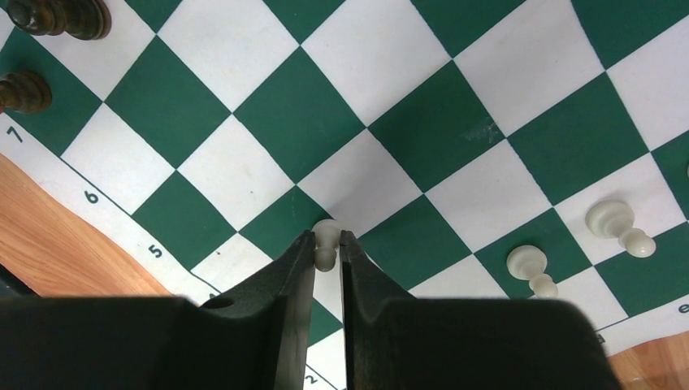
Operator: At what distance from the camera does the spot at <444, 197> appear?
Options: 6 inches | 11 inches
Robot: 6 inches
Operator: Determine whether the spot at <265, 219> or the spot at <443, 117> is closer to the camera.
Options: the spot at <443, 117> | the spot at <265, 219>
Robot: the spot at <443, 117>
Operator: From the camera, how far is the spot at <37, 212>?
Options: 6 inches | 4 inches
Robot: 6 inches
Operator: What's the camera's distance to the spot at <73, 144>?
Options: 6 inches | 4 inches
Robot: 6 inches
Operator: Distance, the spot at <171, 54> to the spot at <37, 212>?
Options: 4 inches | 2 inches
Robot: 4 inches
